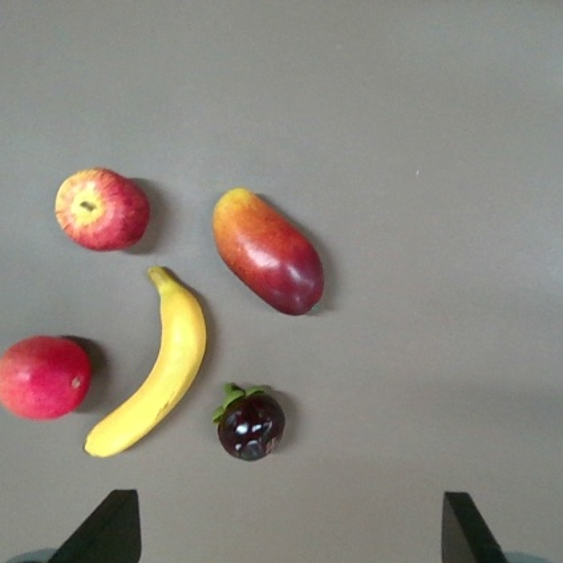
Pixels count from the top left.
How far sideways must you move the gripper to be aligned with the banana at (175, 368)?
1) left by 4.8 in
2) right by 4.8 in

1

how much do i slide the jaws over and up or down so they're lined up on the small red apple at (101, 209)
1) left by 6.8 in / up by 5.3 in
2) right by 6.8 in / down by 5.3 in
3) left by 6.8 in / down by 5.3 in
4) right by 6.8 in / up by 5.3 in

1

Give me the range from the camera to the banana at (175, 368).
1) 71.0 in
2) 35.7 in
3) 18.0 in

3

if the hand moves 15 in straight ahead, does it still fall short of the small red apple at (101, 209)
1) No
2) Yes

1

